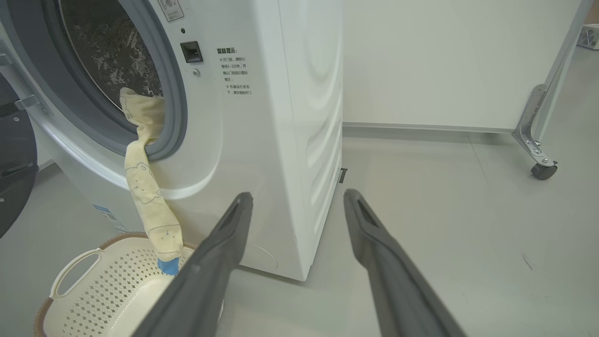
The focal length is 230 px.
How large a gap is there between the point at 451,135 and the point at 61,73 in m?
1.14

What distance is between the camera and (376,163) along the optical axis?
808 mm

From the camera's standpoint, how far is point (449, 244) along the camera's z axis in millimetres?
551

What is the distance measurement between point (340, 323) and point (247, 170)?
0.36 m

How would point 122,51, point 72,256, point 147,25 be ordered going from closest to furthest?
point 147,25 < point 122,51 < point 72,256

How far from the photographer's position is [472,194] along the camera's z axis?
0.66 metres

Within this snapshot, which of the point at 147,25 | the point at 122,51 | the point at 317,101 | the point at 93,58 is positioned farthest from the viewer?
the point at 122,51

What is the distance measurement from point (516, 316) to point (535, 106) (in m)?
0.67

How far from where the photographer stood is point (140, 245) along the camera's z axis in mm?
505

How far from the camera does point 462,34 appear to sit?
65.2 centimetres

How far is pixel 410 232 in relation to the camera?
58.6 centimetres

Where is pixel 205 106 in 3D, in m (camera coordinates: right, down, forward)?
(-0.122, -0.080, 0.297)

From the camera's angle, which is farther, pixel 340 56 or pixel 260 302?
pixel 340 56

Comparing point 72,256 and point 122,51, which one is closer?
point 122,51

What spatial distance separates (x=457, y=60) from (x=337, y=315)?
77.7 cm

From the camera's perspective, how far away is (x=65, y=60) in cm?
40.2

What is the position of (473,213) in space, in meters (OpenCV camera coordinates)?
(0.461, 0.121, 0.611)

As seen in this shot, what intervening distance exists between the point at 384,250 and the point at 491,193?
30.82 inches

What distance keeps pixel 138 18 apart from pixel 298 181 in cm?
28.1

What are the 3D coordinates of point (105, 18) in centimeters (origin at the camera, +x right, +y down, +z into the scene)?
(-41.1, -31.7, 46.2)

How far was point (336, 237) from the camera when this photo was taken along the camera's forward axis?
1.952ft

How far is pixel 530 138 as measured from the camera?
28.96 inches

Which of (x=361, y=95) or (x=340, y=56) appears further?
(x=361, y=95)
